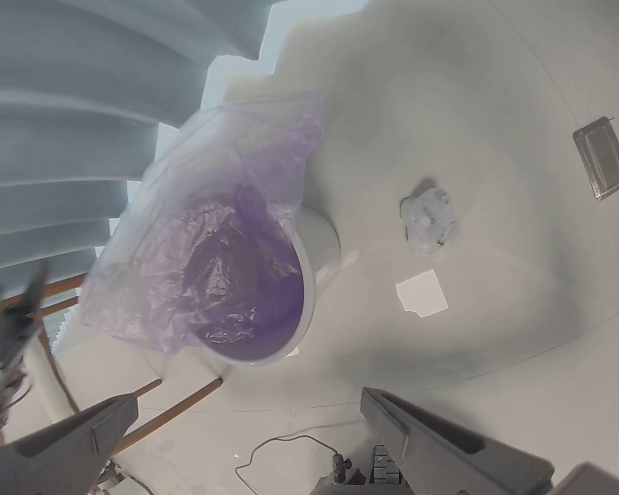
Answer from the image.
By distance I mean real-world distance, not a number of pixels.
Between point <383, 94> and point <113, 373>, what's the distance? 63.2 inches
I need the actual distance from point <461, 319> to point <61, 282>, not the on-screen one. 32.3 inches
Which has the lower depth value, point <113, 373> or point <383, 94>? point <383, 94>
Compute the depth of point <352, 151> in camera coordinates. 17.0 inches
How far into the scene is point <461, 319>, counting from the camera? 15.9 inches
